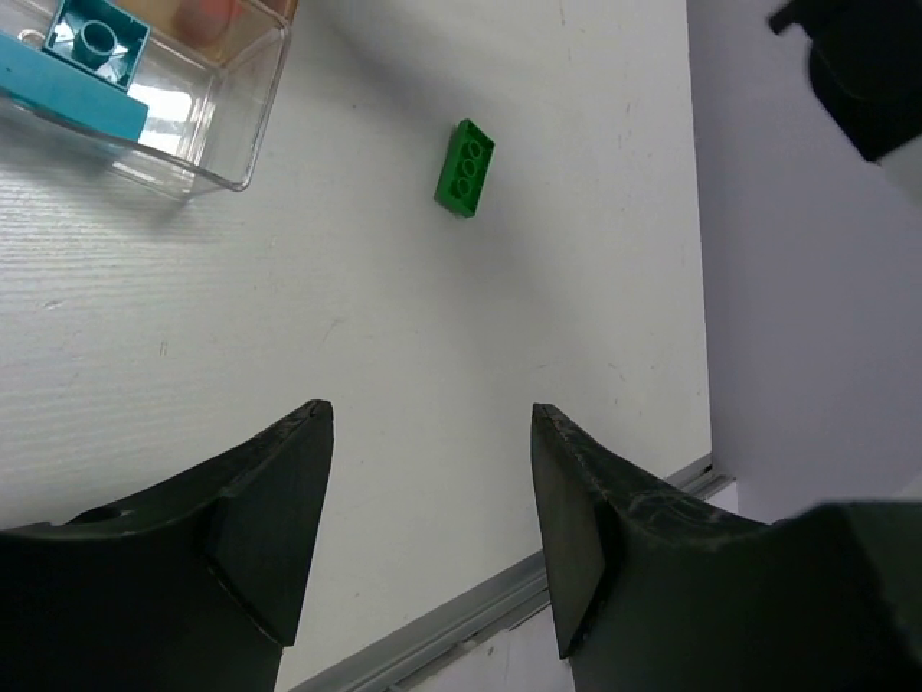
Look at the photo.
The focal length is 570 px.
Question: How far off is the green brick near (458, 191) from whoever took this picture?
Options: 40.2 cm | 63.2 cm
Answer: 40.2 cm

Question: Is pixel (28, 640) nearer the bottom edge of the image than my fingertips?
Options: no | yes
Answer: yes

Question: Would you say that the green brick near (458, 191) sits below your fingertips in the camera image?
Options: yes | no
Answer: no

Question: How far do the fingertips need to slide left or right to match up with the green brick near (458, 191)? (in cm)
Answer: right by 1.0 cm

